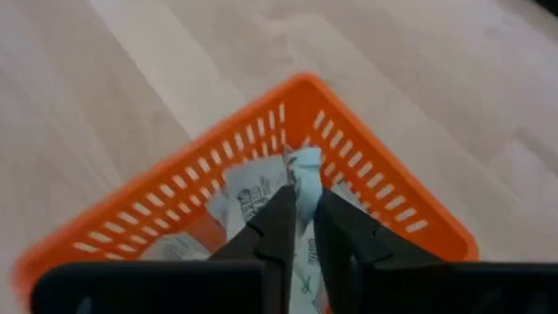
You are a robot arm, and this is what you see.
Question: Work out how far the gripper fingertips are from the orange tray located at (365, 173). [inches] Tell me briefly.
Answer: Approximately 2.2 inches.

